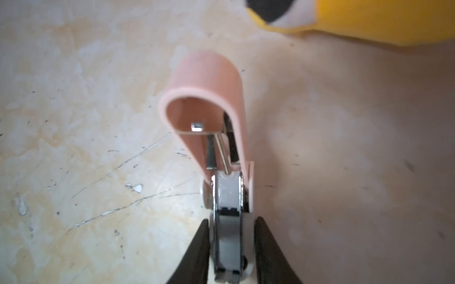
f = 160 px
Input: Would pushing the yellow plush toy located at <397, 22> to the left, as seen from the camera, move it toward the stapler located at <228, 241>?
Output: yes
Input: Which way, left or right, should a helper shove the yellow plush toy located at <397, 22>, as seen by the camera, so the gap between it and the gripper shrinks?
Output: left
